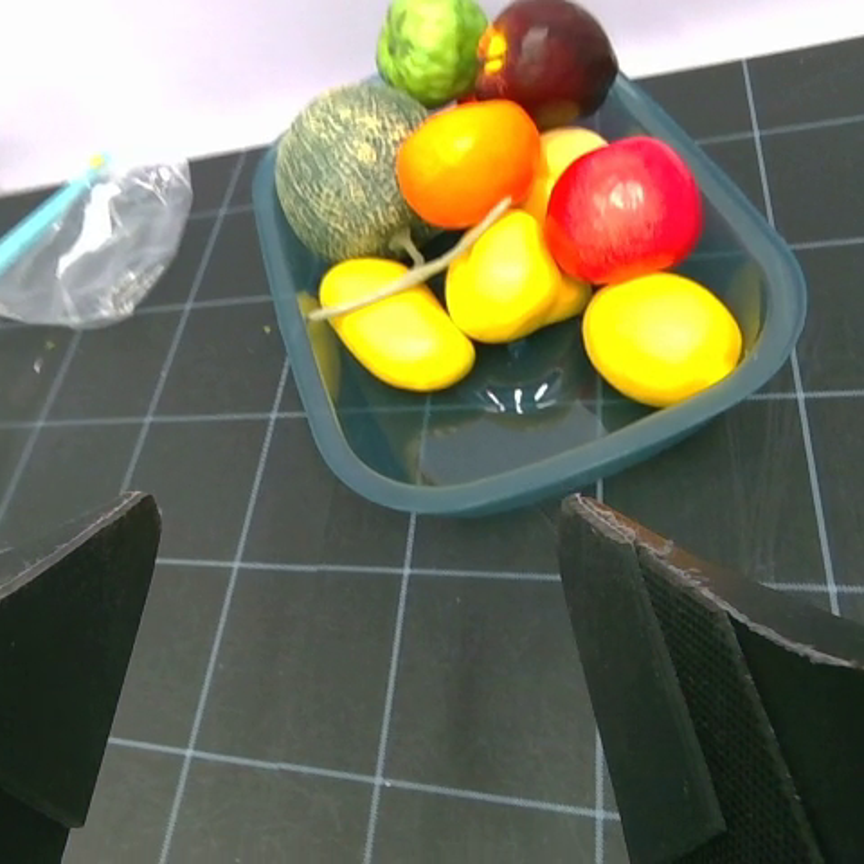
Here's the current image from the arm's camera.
The orange ball seen at (474, 153) is roughly 0.058 m across.
Measured end to end, the orange ball seen at (474, 153) is approximately 0.082 m.
